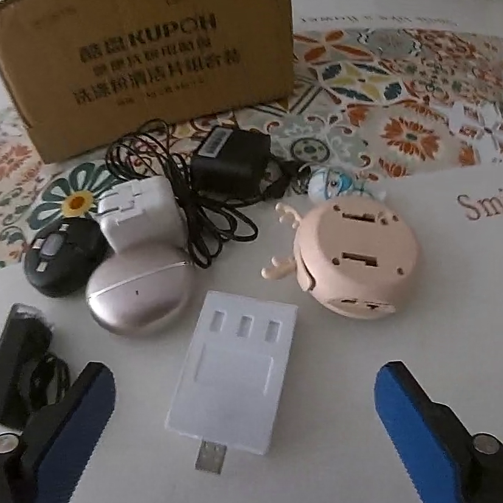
1. In a per-half count of items, which half's total, left or right, does the cardboard box seen at (175,30) add to?
Left.
2. If this photo were printed mirror-reversed across a two-page spread, which page would the white adapter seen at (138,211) be on, right or left?
Right.
